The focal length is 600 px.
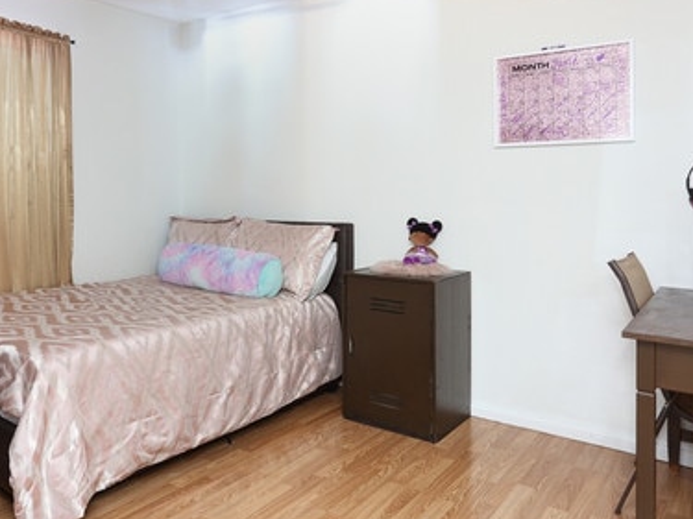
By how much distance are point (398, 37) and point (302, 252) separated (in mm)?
1350

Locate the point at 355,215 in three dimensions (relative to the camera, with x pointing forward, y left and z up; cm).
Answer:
(370, -4, 28)

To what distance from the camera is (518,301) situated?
3.29 m

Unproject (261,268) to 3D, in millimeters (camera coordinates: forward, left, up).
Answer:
(3305, 481, -48)

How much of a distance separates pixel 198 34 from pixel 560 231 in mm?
2850

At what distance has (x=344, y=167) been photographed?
3.70 metres

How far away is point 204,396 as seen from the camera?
2.62m

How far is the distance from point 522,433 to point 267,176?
7.03 feet

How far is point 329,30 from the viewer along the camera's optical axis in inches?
145

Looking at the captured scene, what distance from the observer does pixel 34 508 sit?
194cm

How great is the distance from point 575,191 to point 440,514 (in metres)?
1.65

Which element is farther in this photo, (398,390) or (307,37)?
(307,37)

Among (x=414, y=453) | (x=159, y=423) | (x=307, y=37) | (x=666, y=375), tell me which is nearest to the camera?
(x=666, y=375)

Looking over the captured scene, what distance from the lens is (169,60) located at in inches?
168

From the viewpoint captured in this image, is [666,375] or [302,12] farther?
[302,12]

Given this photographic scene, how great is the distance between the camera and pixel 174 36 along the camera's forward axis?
4294 millimetres

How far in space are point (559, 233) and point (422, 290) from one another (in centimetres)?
75

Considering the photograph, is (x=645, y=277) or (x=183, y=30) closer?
(x=645, y=277)

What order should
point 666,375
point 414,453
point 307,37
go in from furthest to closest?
point 307,37
point 414,453
point 666,375

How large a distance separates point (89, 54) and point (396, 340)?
2651mm

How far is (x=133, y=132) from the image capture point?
4002 millimetres

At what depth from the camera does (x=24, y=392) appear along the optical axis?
1997 mm

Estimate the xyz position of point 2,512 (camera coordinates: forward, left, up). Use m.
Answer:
(2.14, 1.29, -0.95)
